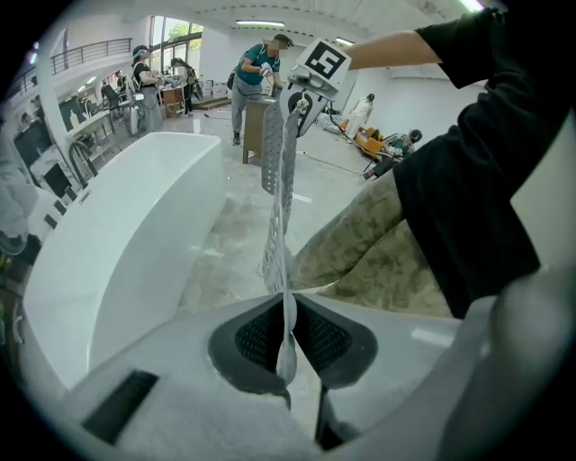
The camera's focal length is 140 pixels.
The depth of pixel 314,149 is 2.3 meters.
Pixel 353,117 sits 3.1 meters from the camera.
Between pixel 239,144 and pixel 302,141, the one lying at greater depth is pixel 302,141.
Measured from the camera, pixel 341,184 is 1.8 meters away.
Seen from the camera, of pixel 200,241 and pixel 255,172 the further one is pixel 255,172.
